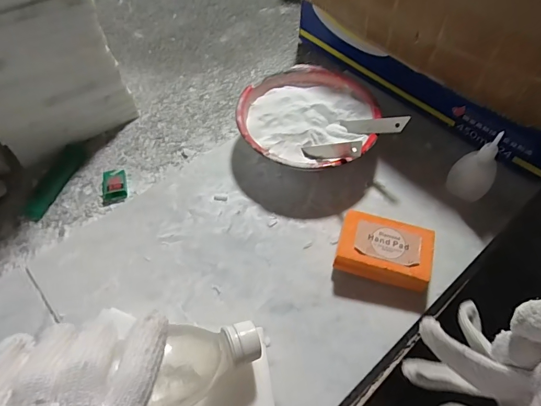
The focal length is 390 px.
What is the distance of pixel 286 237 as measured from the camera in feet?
1.396

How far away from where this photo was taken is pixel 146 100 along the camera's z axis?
22.31 inches

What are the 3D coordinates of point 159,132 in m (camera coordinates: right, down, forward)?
(-0.147, -0.094, 0.531)

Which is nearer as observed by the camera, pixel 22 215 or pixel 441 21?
pixel 441 21

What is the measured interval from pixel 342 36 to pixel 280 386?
1.477 feet

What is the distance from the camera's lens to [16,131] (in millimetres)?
463

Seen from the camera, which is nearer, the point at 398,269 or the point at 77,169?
the point at 398,269

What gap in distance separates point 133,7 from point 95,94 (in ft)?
0.963

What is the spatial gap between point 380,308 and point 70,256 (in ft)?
1.059

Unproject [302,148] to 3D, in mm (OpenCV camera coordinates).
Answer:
(39, -65, 466)

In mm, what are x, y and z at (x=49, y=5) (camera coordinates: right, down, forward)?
(-213, -191, 394)

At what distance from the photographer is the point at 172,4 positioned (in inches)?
27.47

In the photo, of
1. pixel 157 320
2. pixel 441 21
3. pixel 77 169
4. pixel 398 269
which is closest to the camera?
pixel 157 320

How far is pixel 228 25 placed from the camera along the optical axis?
0.662 meters

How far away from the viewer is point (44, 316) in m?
0.384

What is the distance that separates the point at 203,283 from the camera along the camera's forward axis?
1.305ft

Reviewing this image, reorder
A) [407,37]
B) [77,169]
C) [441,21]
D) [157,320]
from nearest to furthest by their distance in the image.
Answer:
[157,320] → [441,21] → [407,37] → [77,169]

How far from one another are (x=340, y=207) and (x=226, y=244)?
0.135 metres

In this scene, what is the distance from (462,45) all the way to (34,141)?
499 millimetres

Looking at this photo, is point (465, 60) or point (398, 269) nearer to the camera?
point (398, 269)

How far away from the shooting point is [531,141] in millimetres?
427

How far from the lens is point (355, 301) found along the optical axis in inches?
15.03

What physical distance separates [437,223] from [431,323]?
197 millimetres
